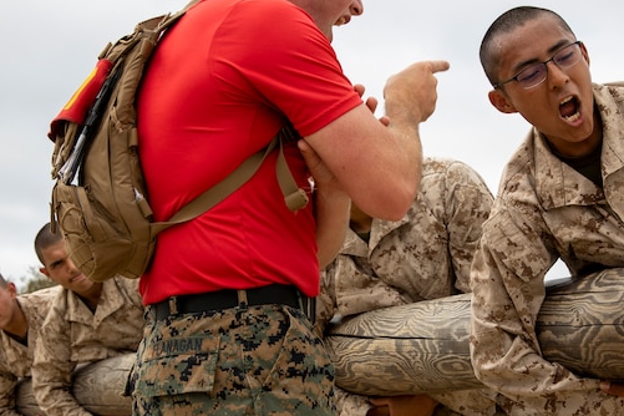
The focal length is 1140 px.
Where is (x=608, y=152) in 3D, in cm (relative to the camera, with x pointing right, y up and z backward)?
(90, 17, -345)

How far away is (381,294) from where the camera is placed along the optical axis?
4.92m

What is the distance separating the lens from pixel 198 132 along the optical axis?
102 inches

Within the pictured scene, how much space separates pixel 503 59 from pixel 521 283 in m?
0.69

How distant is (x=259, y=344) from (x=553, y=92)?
1.47 m

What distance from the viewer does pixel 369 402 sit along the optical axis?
465 cm

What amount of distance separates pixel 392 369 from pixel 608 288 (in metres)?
1.26

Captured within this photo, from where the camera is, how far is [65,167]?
272cm

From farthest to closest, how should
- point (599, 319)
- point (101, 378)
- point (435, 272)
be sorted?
point (101, 378), point (435, 272), point (599, 319)

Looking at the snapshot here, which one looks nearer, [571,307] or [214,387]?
[214,387]

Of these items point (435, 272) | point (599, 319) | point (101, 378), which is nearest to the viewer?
point (599, 319)

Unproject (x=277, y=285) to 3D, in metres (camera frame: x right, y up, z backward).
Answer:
(-0.08, -0.17, -2.53)

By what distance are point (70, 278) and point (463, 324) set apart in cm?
338

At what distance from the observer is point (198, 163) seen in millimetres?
2578

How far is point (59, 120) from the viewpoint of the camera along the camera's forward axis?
9.27ft

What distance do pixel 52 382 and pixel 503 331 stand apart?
4.06 metres

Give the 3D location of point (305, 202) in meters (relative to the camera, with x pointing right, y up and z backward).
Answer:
(-0.01, 0.01, -2.57)

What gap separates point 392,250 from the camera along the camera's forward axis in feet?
16.3

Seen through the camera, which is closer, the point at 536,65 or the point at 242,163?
the point at 242,163

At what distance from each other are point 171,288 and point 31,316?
530 centimetres

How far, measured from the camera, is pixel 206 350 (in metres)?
2.45

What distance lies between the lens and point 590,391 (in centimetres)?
338

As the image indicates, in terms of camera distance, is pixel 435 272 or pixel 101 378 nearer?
pixel 435 272
